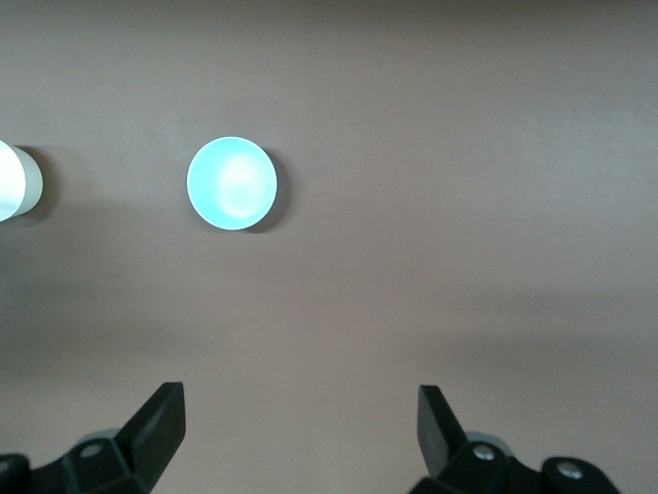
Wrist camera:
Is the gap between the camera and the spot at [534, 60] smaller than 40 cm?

no

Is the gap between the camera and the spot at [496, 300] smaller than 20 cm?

no

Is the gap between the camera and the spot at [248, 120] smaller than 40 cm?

no

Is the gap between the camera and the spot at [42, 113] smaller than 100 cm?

yes

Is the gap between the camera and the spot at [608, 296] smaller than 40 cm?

no

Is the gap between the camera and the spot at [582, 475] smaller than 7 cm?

no

